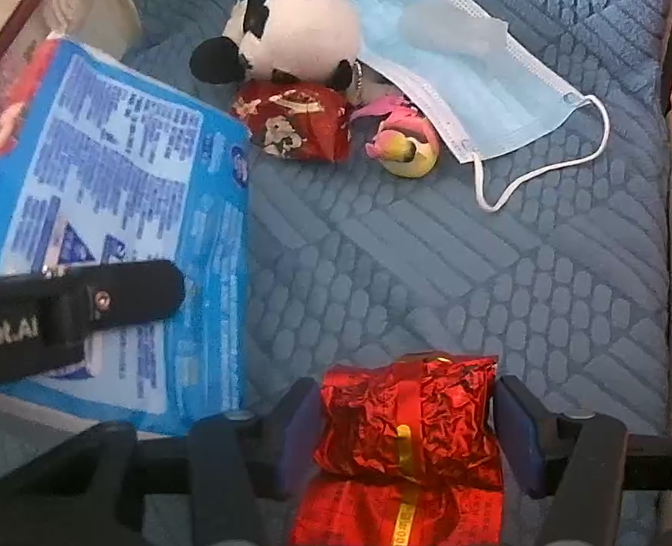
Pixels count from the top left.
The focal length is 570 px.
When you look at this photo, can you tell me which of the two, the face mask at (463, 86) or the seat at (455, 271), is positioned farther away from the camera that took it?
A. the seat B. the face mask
B.

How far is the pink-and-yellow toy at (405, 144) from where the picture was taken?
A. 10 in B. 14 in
A.

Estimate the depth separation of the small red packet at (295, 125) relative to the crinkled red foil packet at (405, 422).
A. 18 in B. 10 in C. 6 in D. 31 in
C.

